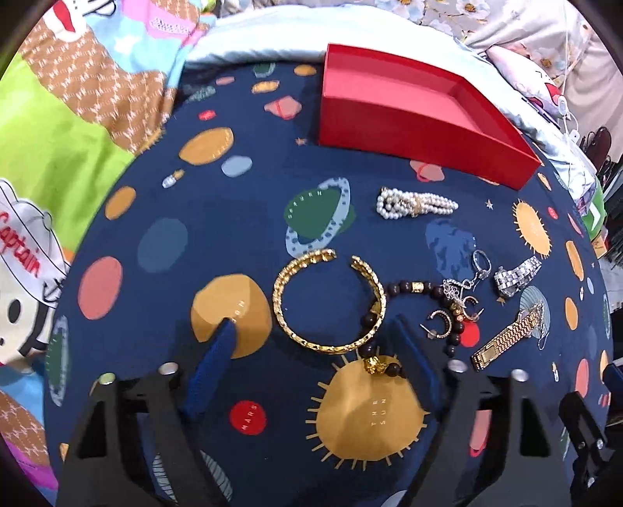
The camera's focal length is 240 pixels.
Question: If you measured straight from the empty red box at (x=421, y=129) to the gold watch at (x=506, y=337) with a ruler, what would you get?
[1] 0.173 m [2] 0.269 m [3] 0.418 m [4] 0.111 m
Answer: 1

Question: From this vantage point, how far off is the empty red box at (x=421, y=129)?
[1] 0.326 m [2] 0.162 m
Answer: 2

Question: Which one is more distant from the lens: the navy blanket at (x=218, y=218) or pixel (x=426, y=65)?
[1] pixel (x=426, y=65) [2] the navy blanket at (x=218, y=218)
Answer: 1

